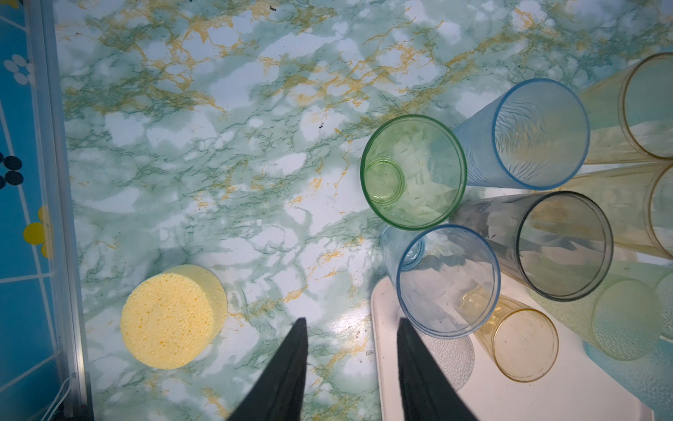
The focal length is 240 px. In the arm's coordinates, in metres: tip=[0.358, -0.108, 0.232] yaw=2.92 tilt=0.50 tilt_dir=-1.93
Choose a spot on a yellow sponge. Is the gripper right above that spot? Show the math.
Yellow sponge: at (174, 313)
Going straight down, the gripper lands at: (336, 241)
Gap right in the picture ≈ -0.187 m
Gap up in the picture ≈ -0.069 m
Picture right, in the arm's axes = (cos(yaw), sin(yaw)) = (cos(2.92), sin(2.92)) = (-0.976, 0.220)
Picture up, in the arm's axes = (-sin(yaw), cos(yaw)) = (-0.220, -0.976)
Move = gap right · picture right + gap up · picture up = -0.187 · (-0.976, 0.220) + (-0.069) · (-0.220, -0.976) = (0.198, 0.026) m
Goal = tip + move = (0.358, -0.108) + (0.198, 0.026) = (0.556, -0.082) m
Distance to move = √(0.198² + 0.026²) = 0.200 m
Lined up (within 0.02 m)? 0.200 ≥ 0.02, so no
